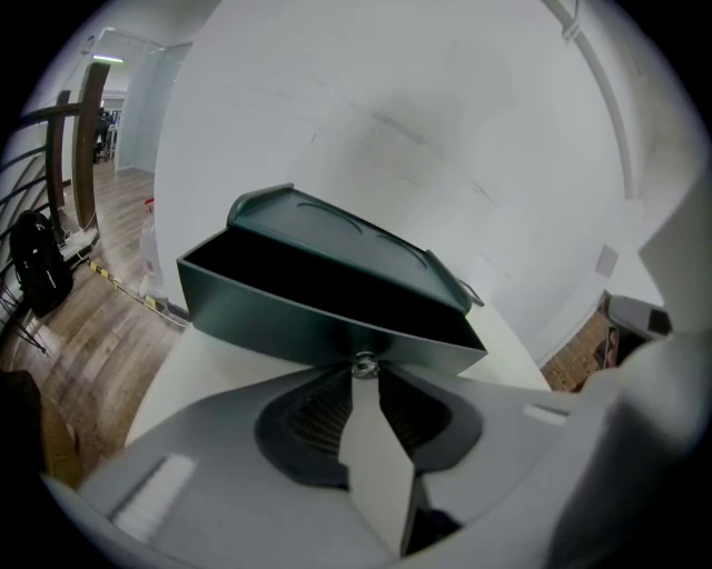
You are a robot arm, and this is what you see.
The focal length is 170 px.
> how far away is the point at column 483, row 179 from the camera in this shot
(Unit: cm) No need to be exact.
Approx. 36 centimeters.
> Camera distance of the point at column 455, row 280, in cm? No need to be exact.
Approx. 20 centimeters.
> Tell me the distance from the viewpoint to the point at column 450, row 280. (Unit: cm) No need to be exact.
Approx. 20 centimeters.
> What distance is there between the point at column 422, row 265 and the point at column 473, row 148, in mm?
Approx. 417 millimeters.
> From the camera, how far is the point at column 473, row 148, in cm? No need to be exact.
Approx. 32 centimeters.
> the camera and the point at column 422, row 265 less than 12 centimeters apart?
No.
